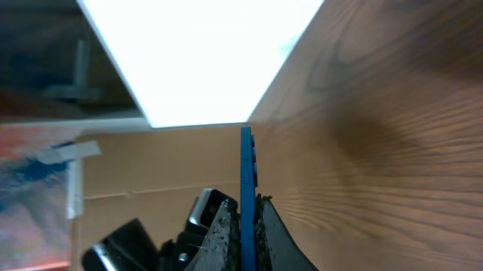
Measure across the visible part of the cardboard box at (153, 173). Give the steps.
Actual span ≈ 39.5 cm
Edges: (150, 133), (159, 244)
Span in the image = √((159 − 150)² + (244 − 133)²) = 111 px
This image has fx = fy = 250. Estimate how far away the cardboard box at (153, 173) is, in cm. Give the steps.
Distance = focal length × actual span / span in the image = 250 × 39.5 / 111 = 89.0 cm
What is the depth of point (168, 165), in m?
0.894
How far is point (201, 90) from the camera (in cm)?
67.1
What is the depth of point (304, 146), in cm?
48.9
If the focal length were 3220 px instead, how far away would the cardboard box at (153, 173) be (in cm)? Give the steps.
Distance = focal length × actual span / span in the image = 3220 × 39.5 / 111 = 1145.9 cm
